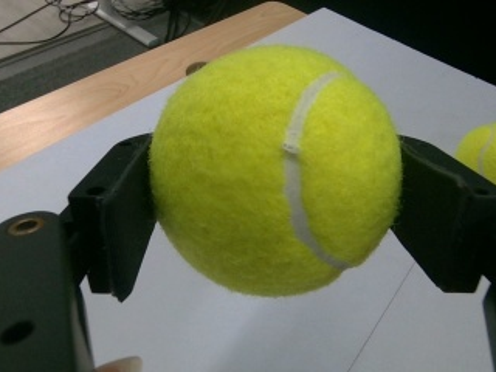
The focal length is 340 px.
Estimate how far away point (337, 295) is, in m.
0.241
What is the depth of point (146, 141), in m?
0.101
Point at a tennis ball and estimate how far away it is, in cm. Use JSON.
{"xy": [276, 151], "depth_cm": 7.4}
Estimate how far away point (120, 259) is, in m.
0.079
